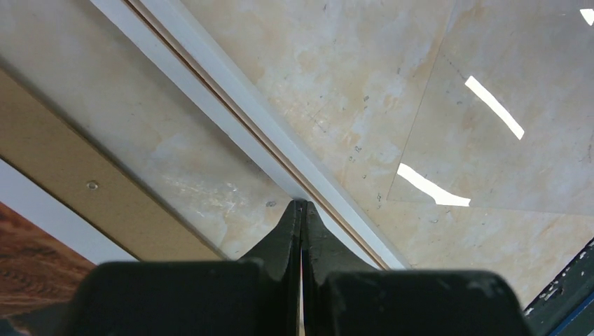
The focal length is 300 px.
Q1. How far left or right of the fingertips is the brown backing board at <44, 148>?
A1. That's 11.1 cm left.

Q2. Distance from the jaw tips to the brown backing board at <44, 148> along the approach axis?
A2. 0.8 cm in the pointing direction.

